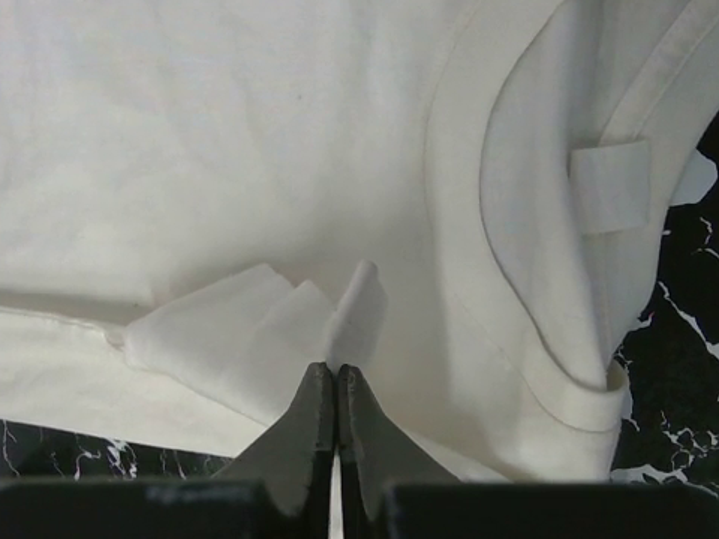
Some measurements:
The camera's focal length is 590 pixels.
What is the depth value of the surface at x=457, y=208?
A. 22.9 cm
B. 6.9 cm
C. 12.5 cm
A

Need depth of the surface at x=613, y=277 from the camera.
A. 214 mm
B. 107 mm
A

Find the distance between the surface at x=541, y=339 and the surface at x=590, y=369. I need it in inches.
0.9 in.

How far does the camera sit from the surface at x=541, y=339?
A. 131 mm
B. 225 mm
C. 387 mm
B

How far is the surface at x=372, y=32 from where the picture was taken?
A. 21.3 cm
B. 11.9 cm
A

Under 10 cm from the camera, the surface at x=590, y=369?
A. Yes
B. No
B

